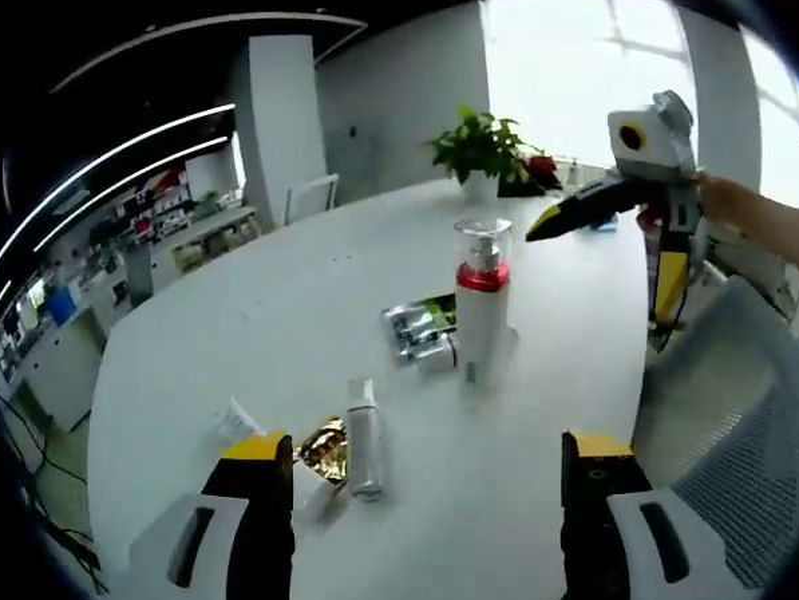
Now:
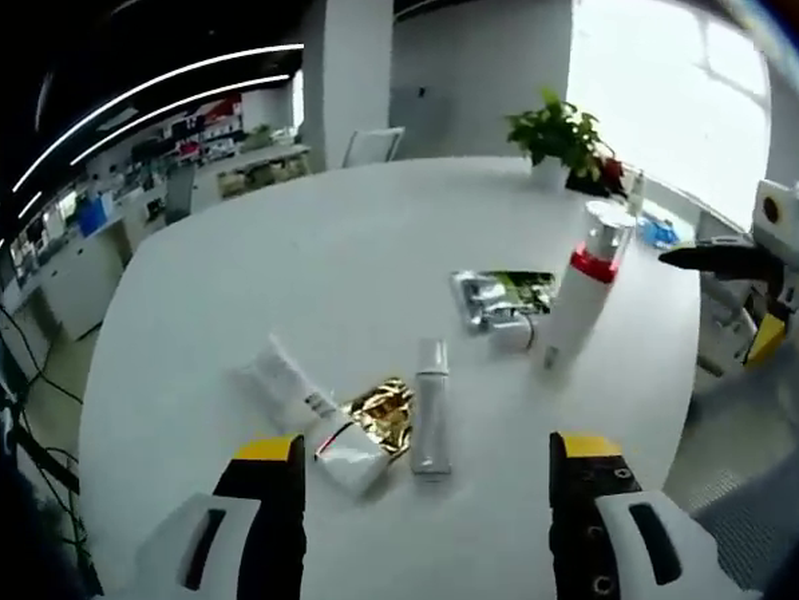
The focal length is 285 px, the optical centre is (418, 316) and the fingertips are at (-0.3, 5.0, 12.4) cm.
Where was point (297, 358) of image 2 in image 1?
[253, 414]
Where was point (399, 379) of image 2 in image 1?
[339, 418]
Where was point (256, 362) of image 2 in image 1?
[220, 422]
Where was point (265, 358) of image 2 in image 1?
[227, 417]
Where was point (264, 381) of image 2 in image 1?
[229, 437]
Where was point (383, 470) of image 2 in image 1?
[332, 498]
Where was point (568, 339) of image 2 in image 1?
[479, 352]
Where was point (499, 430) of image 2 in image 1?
[433, 447]
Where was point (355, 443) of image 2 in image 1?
[306, 477]
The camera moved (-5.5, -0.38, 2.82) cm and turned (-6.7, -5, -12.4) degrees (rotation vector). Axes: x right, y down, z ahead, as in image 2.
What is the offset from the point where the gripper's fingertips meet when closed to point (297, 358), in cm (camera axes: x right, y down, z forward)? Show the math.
In image 1: (253, 414)
Lens distortion: too large to triangulate
Depth by eye ≈ 26.3 cm
Right of the camera ≈ -12.0 cm
Down from the camera ≈ 4.2 cm
From the fingertips = (right, down, depth) - fingertips = (-12.0, 4.2, 26.3) - (-0.3, 5.0, 12.4) = (-11.7, -0.8, 13.9) cm
Between the fingers? no
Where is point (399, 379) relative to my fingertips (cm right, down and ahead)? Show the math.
In image 1: (339, 418)
Lens distortion: too large to triangulate
Depth by eye ≈ 24.9 cm
Right of the camera = (x - centre x) · depth / focal length = (399 - 418) · 24.9 / 285 = -1.7 cm
Down from the camera = (y - centre y) · depth / focal length = (379 - 316) · 24.9 / 285 = 5.5 cm
From the fingertips = (right, down, depth) - fingertips = (-1.7, 5.5, 24.9) - (-0.3, 5.0, 12.4) = (-1.4, 0.5, 12.5) cm
Between the fingers? no
